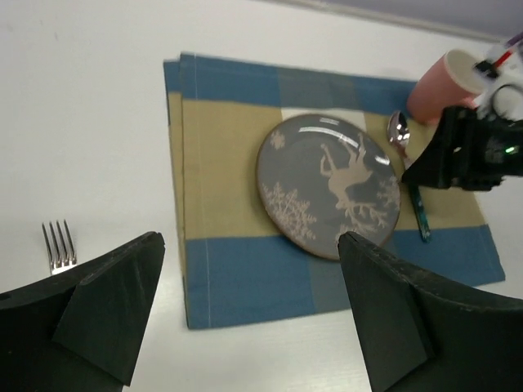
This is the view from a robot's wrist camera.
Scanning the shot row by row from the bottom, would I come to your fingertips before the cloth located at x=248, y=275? No.
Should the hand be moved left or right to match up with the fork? That's left.
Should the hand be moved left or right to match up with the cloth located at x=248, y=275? That's left.
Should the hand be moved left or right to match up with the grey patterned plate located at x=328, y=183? That's right.
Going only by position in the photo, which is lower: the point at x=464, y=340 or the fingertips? The point at x=464, y=340 is lower in the photo.
